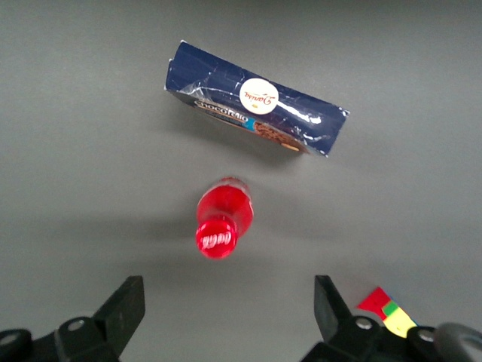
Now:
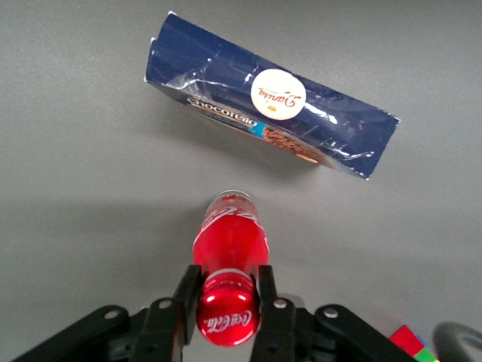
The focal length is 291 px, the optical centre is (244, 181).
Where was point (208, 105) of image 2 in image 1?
[210, 105]
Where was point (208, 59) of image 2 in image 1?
[209, 73]
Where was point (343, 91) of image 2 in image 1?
[319, 93]
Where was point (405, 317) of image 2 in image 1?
[379, 280]
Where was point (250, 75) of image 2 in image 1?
[238, 83]
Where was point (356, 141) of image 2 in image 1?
[316, 128]
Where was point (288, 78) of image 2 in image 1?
[265, 84]
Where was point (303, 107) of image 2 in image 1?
[277, 104]
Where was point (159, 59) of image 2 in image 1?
[174, 74]
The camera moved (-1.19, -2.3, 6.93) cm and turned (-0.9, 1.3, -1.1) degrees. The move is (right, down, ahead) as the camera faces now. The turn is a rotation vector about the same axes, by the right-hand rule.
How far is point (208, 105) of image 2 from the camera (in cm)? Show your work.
Match in image 1: (210, 105)
Lens distortion: small
Without the rotation = (210, 105) rotated by (0.9, -1.3, 1.1) degrees = (205, 99)
Disparity in y = 99 - 105 = -6 px, too small to triangulate
Estimated depth ~ 20.7 cm
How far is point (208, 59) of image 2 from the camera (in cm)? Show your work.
Match in image 1: (209, 73)
Lens distortion: small
Without the rotation = (209, 73) rotated by (0.9, -1.3, 1.1) degrees = (204, 67)
Disparity in y = 67 - 59 = 8 px, too small to triangulate
Estimated depth ~ 16.7 cm
